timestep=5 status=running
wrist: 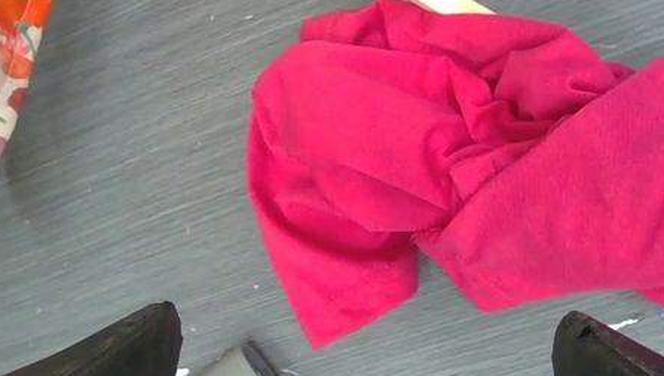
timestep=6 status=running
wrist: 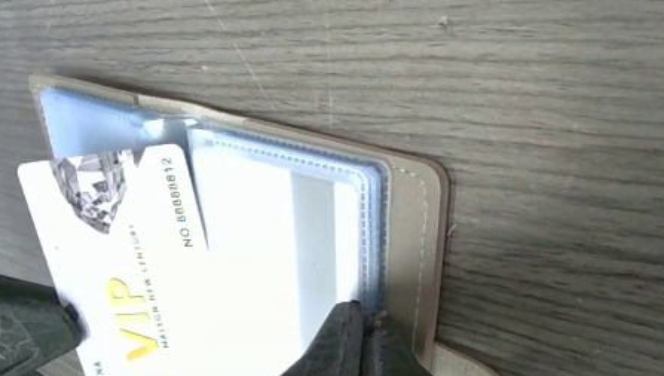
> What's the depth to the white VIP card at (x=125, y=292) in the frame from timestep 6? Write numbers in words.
seven inches
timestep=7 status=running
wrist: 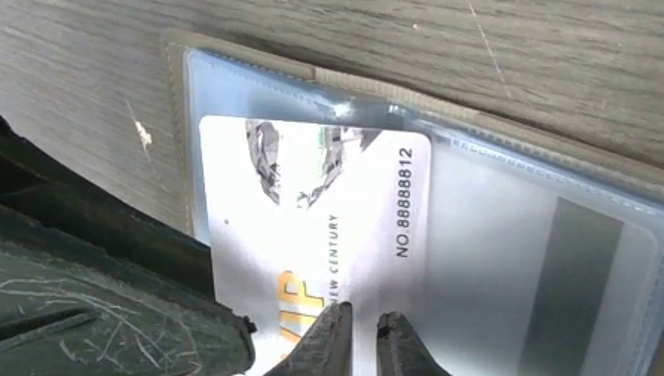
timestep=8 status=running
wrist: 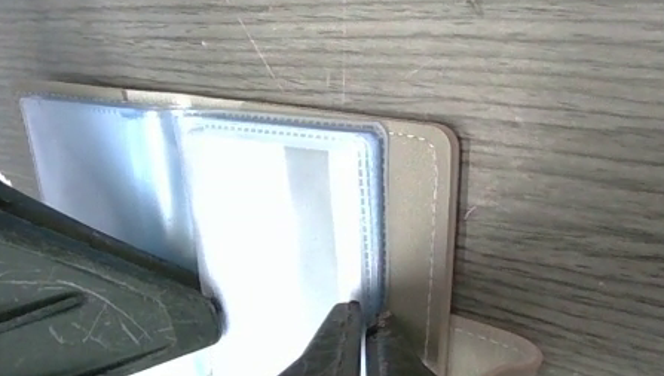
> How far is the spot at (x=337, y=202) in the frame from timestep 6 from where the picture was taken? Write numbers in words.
six inches
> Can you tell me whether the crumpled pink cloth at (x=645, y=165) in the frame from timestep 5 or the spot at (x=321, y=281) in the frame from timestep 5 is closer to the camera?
the crumpled pink cloth at (x=645, y=165) in the frame from timestep 5
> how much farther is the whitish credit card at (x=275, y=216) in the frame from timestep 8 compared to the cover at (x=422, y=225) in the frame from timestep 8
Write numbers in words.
one inch
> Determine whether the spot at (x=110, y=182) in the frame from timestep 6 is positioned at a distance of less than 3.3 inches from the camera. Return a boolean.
false
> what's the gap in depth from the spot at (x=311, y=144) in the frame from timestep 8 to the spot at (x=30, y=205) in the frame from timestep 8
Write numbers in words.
one inch
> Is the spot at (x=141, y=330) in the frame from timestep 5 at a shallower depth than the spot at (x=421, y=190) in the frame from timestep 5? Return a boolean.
true
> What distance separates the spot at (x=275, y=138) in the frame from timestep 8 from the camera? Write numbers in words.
six inches
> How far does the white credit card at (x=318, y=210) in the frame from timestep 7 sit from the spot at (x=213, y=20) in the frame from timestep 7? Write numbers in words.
three inches
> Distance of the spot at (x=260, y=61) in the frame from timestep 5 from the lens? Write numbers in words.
fourteen inches
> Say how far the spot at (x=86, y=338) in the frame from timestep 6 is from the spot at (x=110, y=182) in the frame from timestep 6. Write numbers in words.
two inches
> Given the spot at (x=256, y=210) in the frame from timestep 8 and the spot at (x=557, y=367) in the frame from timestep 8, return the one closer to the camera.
the spot at (x=557, y=367) in the frame from timestep 8
